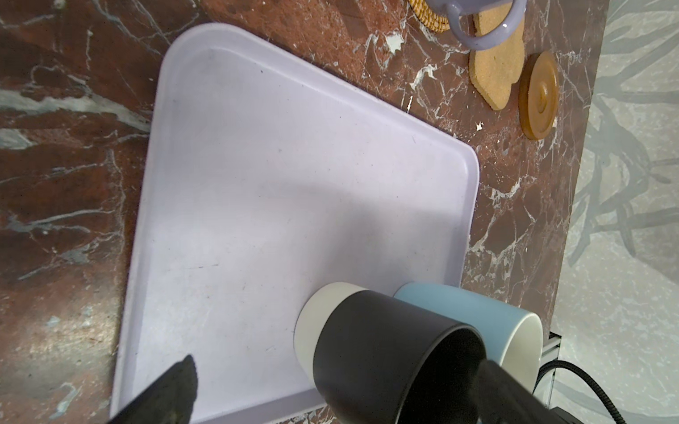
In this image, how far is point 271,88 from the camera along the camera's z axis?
183mm

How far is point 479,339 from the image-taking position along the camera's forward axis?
181 millimetres

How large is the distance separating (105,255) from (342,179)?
0.490 ft

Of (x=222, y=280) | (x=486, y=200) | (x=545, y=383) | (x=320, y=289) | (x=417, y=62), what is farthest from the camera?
(x=545, y=383)

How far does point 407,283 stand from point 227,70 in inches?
8.91

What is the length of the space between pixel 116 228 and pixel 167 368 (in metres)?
0.08

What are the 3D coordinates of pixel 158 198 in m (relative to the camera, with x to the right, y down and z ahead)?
(-0.093, -0.007, 0.153)

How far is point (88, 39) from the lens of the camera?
0.431 feet

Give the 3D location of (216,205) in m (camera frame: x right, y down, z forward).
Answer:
(-0.071, -0.004, 0.173)

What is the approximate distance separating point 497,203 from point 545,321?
13.31 inches

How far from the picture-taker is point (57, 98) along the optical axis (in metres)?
0.13

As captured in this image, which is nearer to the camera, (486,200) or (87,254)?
(87,254)

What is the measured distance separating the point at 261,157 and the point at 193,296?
0.09 m

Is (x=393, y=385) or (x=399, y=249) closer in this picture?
(x=393, y=385)

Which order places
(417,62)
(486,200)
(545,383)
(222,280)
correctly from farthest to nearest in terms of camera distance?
(545,383) > (486,200) > (417,62) > (222,280)

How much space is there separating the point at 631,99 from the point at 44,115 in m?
0.88

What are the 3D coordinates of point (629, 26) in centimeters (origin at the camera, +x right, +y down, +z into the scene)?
(59.3, -35.5, 61.9)

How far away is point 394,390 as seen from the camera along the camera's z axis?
147mm

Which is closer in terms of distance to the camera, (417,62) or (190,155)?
(190,155)

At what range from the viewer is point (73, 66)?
5.09 inches

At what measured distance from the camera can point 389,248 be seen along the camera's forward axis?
27.3 centimetres

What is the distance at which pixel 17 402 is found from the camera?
13.4 centimetres

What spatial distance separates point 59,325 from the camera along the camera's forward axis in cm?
13.9
